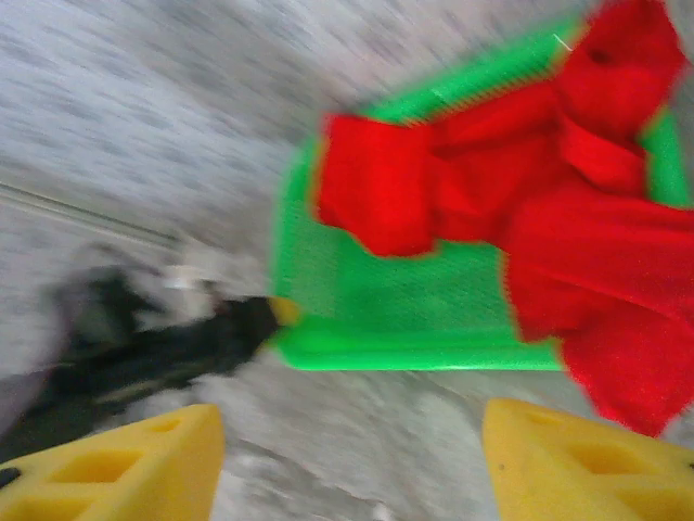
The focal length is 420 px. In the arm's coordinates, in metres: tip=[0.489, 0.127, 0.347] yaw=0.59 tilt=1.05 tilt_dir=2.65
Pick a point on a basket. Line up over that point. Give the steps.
Basket: pixel (380, 352)
Where the gripper would land: (624, 437)
Error right in the picture ~ -0.153 m
Error up in the picture ~ 0.074 m
Picture right, in the arm's axes = (cos(yaw), sin(yaw)) = (cos(0.59), sin(0.59)) = (0.831, 0.556)
Picture up, in the arm's axes = (-sin(yaw), cos(yaw)) = (-0.556, 0.831)
Move = error right * picture right + error up * picture up = -0.153 * (0.831, 0.556) + 0.074 * (-0.556, 0.831) = (-0.168, -0.024) m
New position = tip + move = (0.489, 0.127) + (-0.168, -0.024) = (0.321, 0.103) m
Length of the move = sqrt((-0.168)**2 + (-0.024)**2) = 0.170 m
Lined up to begin with (within 0.02 m)? 0.170 >= 0.02, so no
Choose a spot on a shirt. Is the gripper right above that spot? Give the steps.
Shirt: pixel (488, 207)
Where the gripper would land: (624, 437)
Error right in the picture ~ -0.044 m
Error up in the picture ~ 0.184 m
Picture right, in the arm's axes = (cos(yaw), sin(yaw)) = (cos(0.59), sin(0.59)) = (0.831, 0.556)
Picture up, in the arm's axes = (-sin(yaw), cos(yaw)) = (-0.556, 0.831)
Move = error right * picture right + error up * picture up = -0.044 * (0.831, 0.556) + 0.184 * (-0.556, 0.831) = (-0.139, 0.128) m
New position = tip + move = (0.489, 0.127) + (-0.139, 0.128) = (0.350, 0.255) m
Length of the move = sqrt((-0.139)**2 + 0.128**2) = 0.189 m
Lined up (within 0.02 m)? 0.189 >= 0.02, so no
